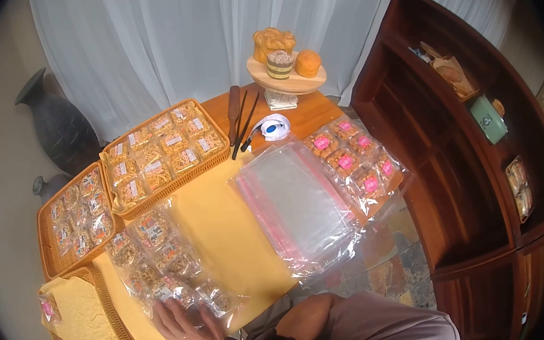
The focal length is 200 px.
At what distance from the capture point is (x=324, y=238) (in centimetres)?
42.7

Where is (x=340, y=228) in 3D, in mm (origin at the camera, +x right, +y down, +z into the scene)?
(160, 135, 436)

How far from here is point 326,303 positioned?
0.911ft

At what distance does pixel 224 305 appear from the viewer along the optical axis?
0.323m

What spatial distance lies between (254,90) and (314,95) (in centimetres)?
22.3

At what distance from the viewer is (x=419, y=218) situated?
1.222 m

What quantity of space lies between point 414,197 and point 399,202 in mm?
227

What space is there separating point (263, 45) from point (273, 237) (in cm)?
47.8

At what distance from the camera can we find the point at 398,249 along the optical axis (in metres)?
1.111

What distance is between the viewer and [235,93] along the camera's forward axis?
62.8cm

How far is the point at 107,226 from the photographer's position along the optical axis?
349 millimetres

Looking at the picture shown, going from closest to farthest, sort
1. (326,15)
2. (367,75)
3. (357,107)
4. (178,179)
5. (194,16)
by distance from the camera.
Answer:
(178,179)
(194,16)
(326,15)
(367,75)
(357,107)

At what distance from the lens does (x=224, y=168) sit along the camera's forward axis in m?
0.486

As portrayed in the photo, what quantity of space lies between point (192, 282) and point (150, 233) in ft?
0.445

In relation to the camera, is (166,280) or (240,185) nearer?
(166,280)

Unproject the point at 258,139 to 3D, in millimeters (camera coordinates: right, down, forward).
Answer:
(-38, -83, 555)

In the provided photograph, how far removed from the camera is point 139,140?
0.472m

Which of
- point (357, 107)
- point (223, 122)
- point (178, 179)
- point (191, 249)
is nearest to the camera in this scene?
point (191, 249)

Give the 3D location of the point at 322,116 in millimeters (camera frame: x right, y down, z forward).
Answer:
(169, -179, 643)

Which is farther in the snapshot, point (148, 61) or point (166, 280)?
point (148, 61)

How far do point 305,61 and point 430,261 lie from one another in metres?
1.486

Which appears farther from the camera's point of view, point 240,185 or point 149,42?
point 149,42

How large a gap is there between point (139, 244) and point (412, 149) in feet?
5.990
